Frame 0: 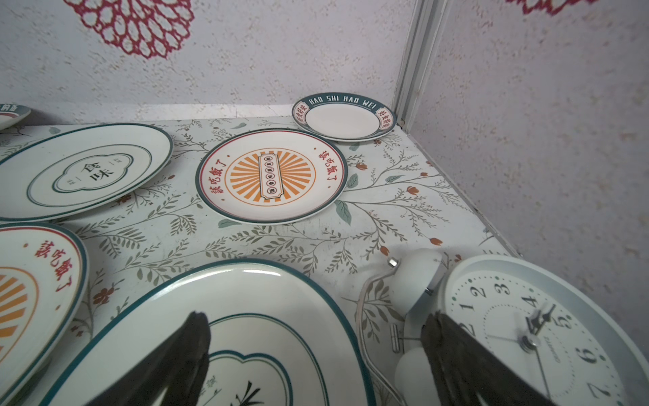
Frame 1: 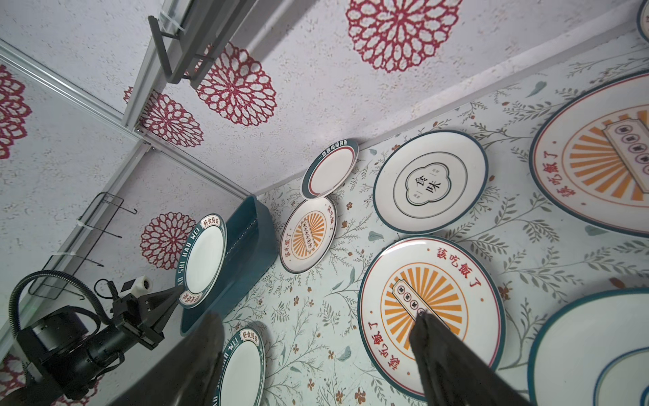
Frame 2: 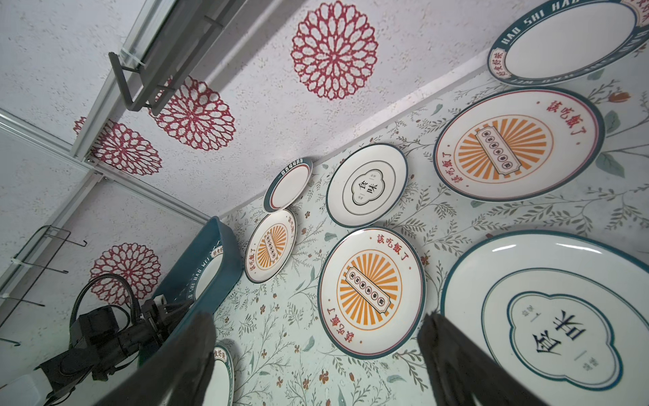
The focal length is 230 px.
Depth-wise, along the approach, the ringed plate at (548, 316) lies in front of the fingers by 0.09 m.
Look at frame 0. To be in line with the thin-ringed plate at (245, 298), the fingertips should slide 0.06 m left.
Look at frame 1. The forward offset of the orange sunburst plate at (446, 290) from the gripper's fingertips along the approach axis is 0.14 m.
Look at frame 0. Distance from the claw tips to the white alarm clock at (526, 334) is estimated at 0.13 m.
